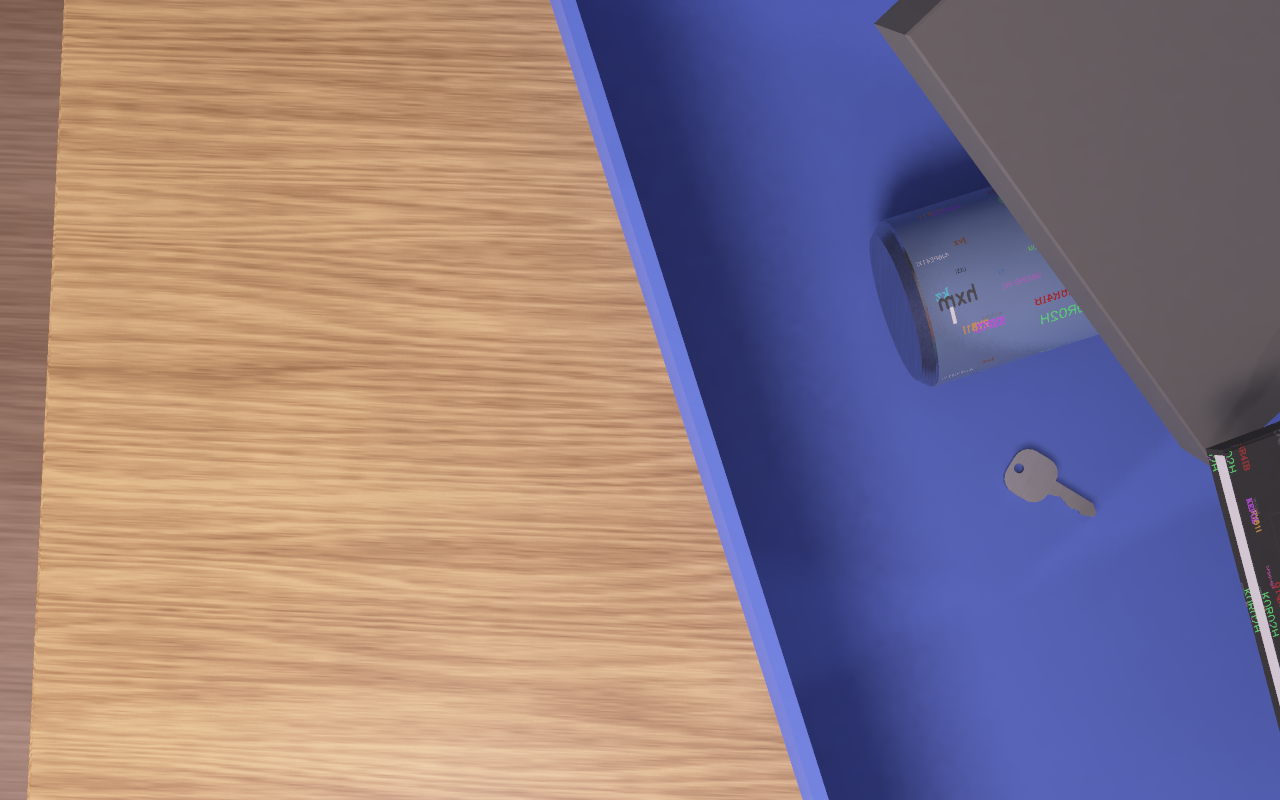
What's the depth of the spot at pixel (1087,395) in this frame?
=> Looks like 62.2 cm.
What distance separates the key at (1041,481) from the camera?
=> Depth: 61.8 cm.
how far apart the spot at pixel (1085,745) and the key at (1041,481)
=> My estimate is 10.7 cm.
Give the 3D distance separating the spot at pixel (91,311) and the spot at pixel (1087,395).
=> I get 40.3 cm.
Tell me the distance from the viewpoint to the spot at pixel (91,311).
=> Estimated at 62.5 cm.
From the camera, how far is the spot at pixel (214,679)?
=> 62.3 cm or so.
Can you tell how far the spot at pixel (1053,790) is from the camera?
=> The spot at pixel (1053,790) sits about 61.9 cm away.
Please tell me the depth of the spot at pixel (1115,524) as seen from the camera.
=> It's about 62.1 cm away.
